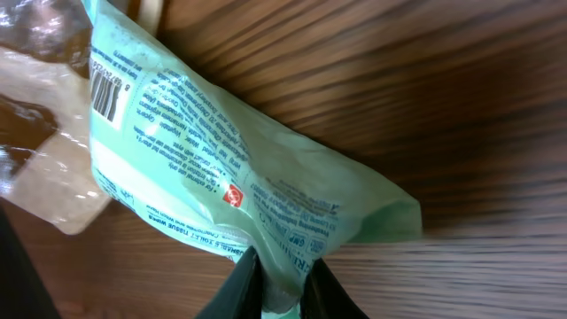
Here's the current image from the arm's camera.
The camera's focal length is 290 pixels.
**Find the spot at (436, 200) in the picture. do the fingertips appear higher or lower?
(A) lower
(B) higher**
(A)

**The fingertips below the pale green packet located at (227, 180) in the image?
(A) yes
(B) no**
(A)

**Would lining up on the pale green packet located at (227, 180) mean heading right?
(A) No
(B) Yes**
(A)

